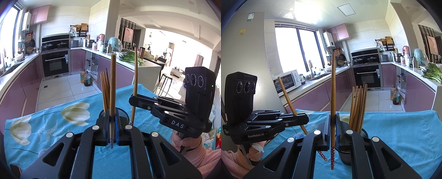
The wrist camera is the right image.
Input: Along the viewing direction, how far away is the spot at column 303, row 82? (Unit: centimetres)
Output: 122.6
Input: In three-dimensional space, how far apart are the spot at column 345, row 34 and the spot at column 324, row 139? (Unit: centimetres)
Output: 290.1
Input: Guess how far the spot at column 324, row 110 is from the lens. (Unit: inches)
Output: 48.7
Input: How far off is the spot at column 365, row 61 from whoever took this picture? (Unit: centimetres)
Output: 224.0
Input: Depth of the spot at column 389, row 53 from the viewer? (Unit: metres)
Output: 1.953
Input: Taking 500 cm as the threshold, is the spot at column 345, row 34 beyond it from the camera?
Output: no
